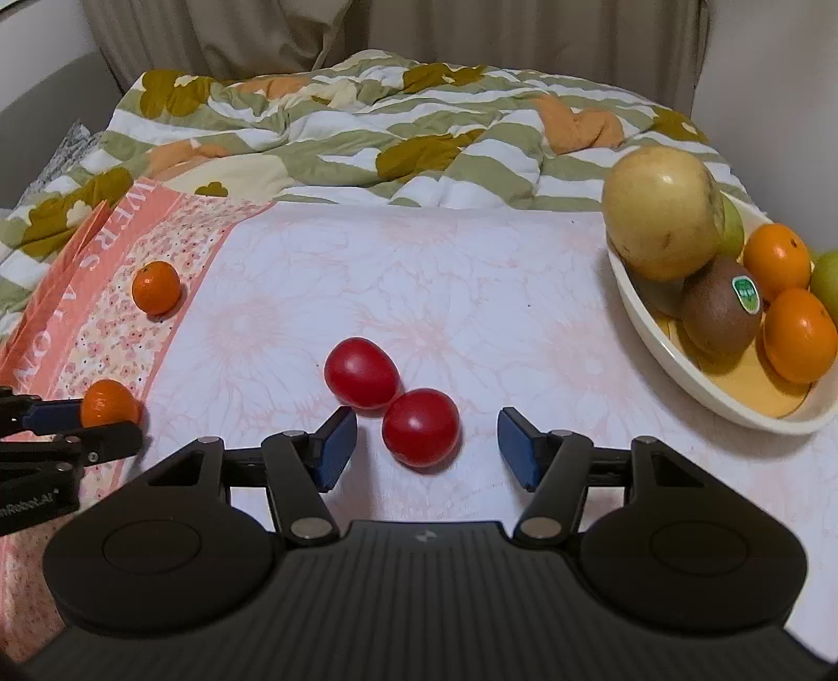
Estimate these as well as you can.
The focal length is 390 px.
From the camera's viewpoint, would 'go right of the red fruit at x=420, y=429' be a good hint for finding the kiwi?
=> Yes
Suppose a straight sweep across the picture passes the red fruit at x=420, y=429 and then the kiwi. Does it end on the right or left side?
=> Right
